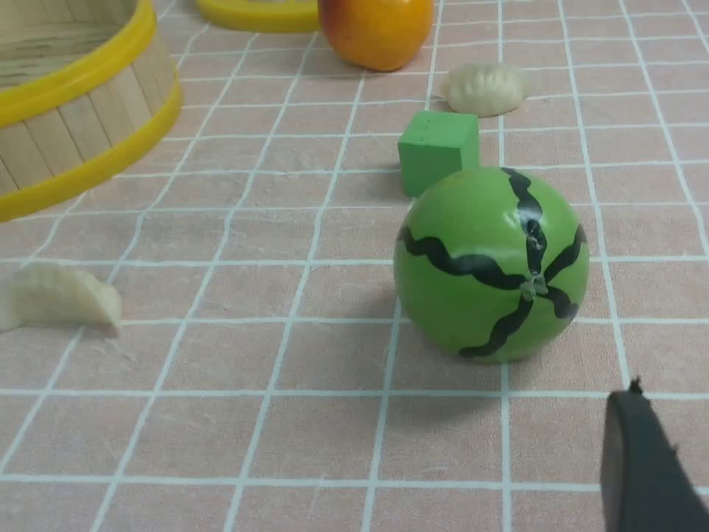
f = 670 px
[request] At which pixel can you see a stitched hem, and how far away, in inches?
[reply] I can't see the stitched hem here.
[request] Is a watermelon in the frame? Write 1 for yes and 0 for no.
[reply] 1
